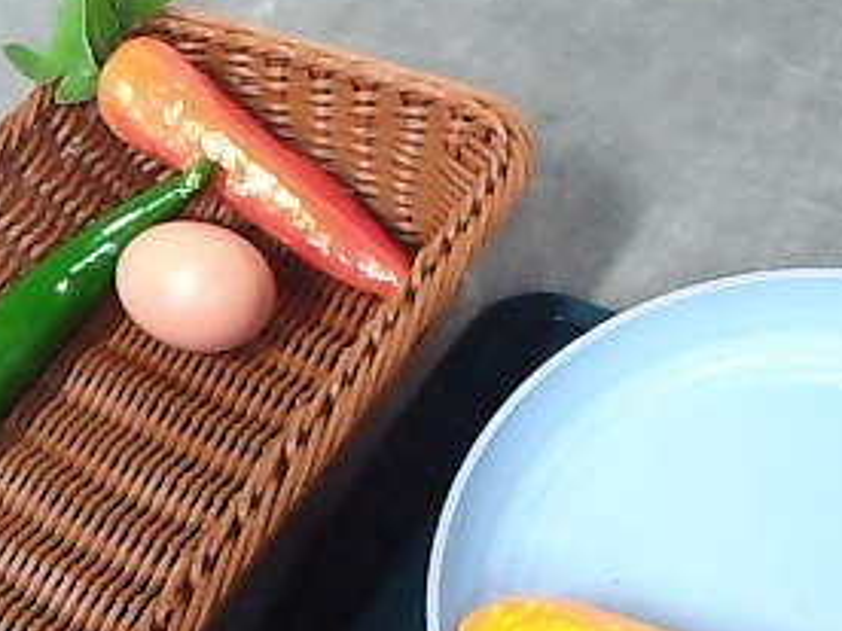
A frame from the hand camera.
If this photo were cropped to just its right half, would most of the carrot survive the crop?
no
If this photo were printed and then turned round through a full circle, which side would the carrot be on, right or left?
left
